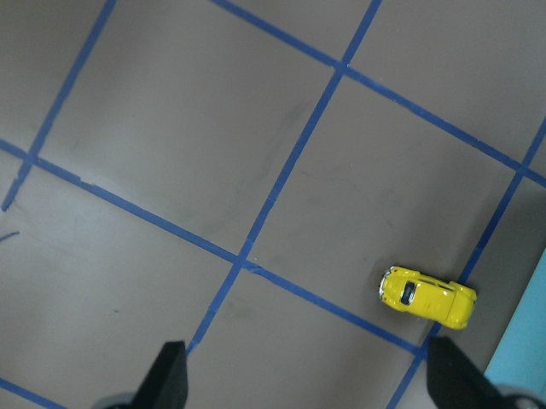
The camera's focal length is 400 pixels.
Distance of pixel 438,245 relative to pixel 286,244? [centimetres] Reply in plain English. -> Going straight from pixel 286,244 to pixel 438,245 covers 17.4 centimetres.
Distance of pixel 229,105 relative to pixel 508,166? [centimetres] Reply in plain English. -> Going straight from pixel 508,166 to pixel 229,105 covers 31.9 centimetres.
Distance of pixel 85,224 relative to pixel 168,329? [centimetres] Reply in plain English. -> Going straight from pixel 168,329 to pixel 85,224 covers 14.5 centimetres.
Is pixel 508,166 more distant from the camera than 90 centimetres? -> No.
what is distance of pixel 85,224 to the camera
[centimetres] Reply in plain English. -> Pixel 85,224 has a depth from the camera of 42.4 centimetres.
